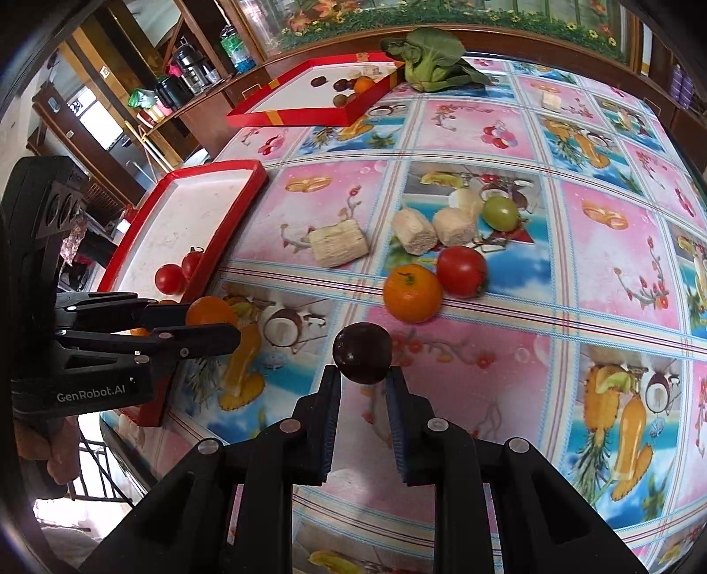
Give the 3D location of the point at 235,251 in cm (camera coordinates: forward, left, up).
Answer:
(24.3, 12.2, 5.1)

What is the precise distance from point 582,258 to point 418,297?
137 millimetres

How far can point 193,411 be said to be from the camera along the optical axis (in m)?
0.183

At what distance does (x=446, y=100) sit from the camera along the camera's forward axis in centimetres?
27.1

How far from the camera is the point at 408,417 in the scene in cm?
8.4

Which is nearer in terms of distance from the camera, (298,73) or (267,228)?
(267,228)

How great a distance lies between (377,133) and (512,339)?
0.256m

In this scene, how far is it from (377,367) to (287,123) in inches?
14.61

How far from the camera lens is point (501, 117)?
0.233 m

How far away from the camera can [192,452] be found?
0.060 metres

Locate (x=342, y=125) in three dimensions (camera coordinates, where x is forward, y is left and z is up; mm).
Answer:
(288, 23, 224)

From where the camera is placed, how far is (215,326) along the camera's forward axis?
0.137 metres

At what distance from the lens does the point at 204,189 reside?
0.978 feet

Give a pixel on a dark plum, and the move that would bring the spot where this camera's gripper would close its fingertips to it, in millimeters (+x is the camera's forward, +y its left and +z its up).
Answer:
[363, 358], offset (-16, 0, 13)

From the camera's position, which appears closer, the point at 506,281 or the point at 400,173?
the point at 506,281

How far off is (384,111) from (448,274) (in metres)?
0.271

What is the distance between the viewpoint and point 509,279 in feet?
0.532

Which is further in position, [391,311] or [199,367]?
[199,367]
